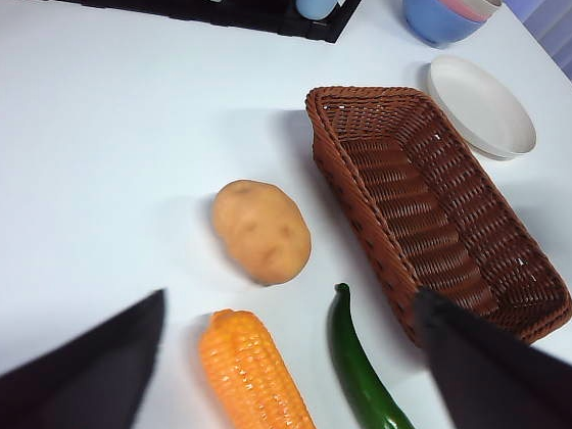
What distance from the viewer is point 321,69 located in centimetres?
60.7

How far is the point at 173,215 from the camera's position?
0.391 m

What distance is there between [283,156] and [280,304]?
0.557 feet

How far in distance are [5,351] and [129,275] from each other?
0.090 meters

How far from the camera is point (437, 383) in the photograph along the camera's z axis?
0.384ft

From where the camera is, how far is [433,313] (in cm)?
11.6

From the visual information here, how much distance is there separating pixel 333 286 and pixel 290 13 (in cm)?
37.2

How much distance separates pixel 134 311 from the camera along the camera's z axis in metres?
0.114

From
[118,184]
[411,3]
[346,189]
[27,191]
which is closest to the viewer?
[27,191]

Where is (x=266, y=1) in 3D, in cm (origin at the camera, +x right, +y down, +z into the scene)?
(-2.6, -27.8, 60.4)

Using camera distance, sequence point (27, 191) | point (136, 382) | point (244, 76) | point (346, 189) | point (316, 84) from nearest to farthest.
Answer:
point (136, 382), point (27, 191), point (346, 189), point (244, 76), point (316, 84)

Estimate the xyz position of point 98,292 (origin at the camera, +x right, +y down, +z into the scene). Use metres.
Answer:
(-0.132, 0.055, 0.331)

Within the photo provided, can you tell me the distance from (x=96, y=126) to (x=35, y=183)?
7.9cm

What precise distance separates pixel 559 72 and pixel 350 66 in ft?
2.094

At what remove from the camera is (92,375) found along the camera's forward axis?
91 mm

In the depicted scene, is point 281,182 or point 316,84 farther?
point 316,84

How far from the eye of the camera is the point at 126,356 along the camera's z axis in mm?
104

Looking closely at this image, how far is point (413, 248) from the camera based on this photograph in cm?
46.3

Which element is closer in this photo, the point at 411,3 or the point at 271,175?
the point at 271,175

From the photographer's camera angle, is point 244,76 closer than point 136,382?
No

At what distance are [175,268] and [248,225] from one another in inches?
2.76

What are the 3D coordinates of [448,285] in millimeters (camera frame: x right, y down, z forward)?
(159, 70, 454)

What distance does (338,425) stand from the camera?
1.144 feet
